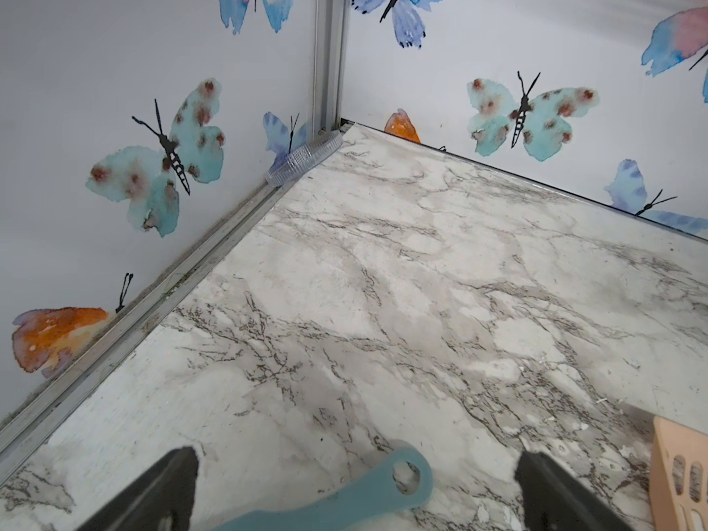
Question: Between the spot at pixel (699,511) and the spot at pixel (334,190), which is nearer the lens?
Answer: spot at pixel (699,511)

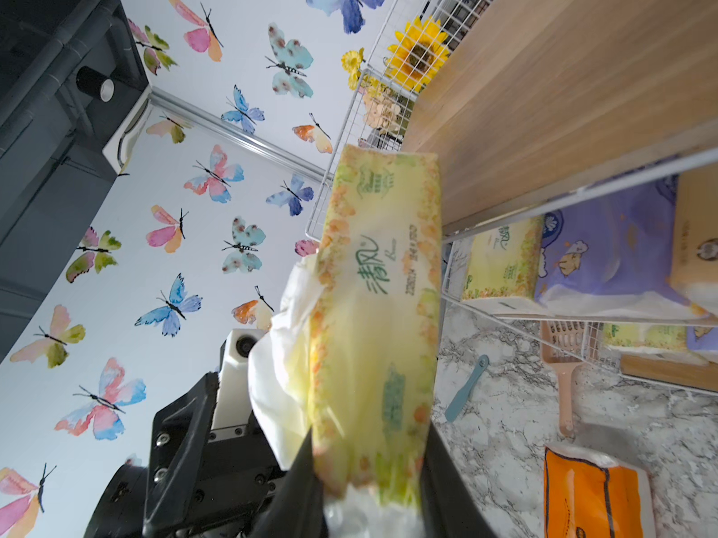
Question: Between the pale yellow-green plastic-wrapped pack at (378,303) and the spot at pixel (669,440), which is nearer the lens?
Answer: pale yellow-green plastic-wrapped pack at (378,303)

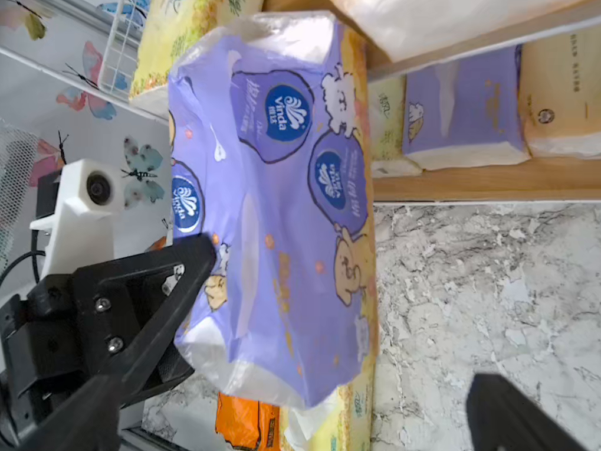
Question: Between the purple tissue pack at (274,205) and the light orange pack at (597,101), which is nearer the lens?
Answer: purple tissue pack

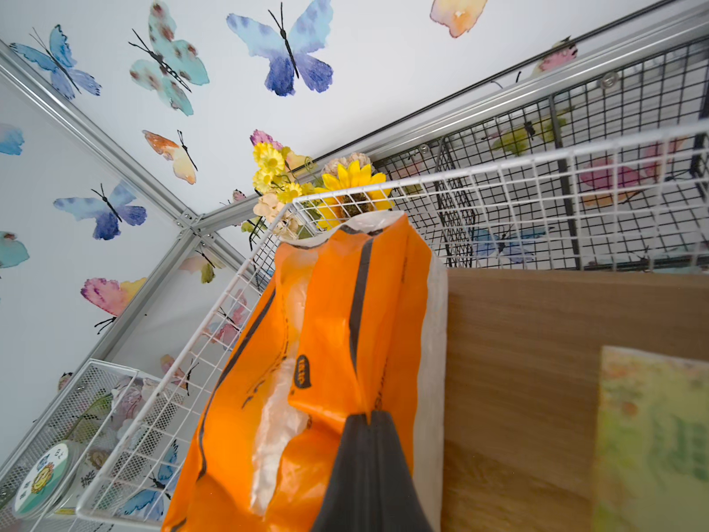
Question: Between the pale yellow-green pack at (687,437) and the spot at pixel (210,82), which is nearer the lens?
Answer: pale yellow-green pack at (687,437)

